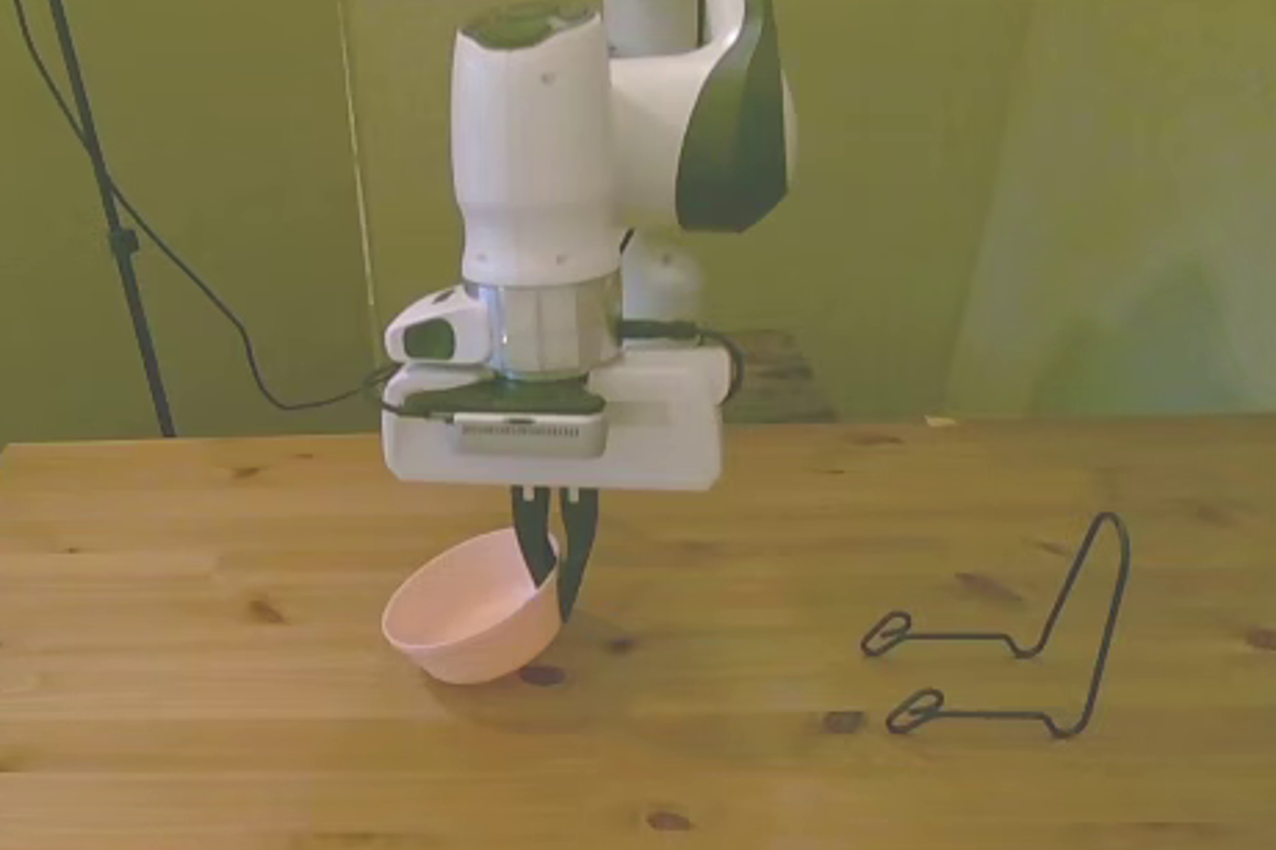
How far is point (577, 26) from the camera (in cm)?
52.7
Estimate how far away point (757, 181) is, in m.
0.592
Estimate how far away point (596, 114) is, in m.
0.541
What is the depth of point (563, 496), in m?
0.644
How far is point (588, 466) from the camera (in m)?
0.624
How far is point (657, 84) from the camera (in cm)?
59.2
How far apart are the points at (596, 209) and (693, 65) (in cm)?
10.6
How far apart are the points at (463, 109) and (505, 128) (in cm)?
2.6
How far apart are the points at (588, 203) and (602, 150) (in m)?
0.026
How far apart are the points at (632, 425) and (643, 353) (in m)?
0.040
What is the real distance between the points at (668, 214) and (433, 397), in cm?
16.9
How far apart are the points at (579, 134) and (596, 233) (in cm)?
5.2
